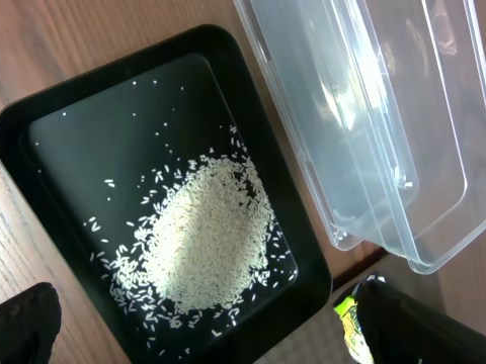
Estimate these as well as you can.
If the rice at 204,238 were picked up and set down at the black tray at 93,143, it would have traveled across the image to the left.
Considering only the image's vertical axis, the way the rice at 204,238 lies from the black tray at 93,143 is down.
